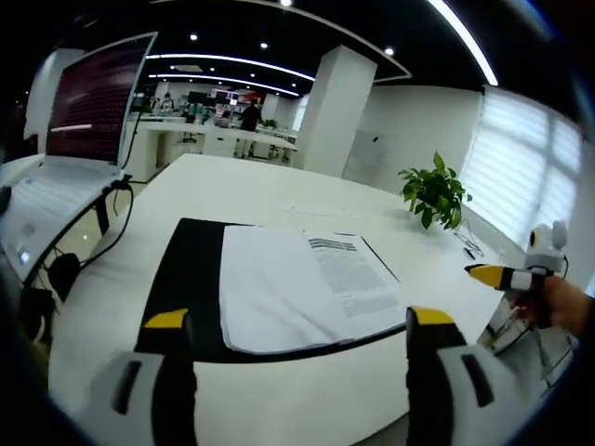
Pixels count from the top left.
> Work out how far the spot at pixel (362, 85) is from the camera's viewpoint. Roughly is fine.
8 ft
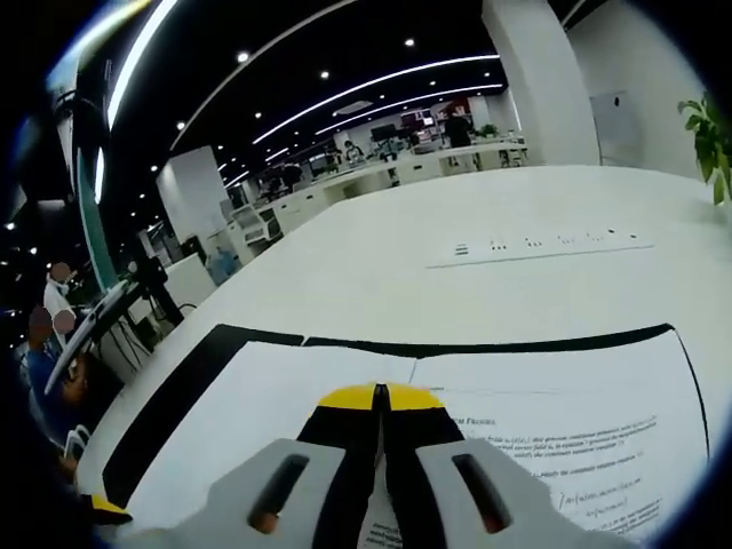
> Work out how far the spot at pixel (227, 172) is from the camera's viewpoint. Roughly is fine.
15 ft
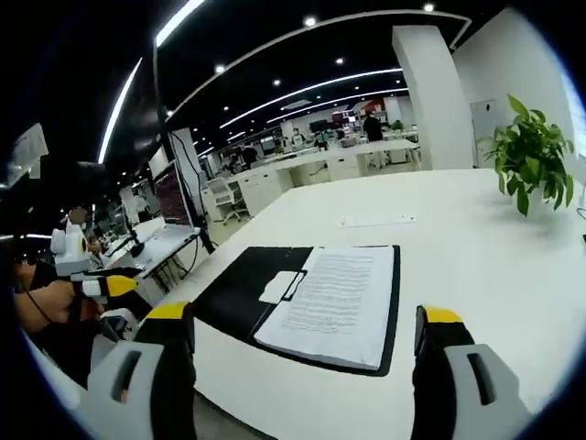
> Work out how far the spot at pixel (310, 201) is from the camera's viewpoint. Roughly is fine.
3 ft
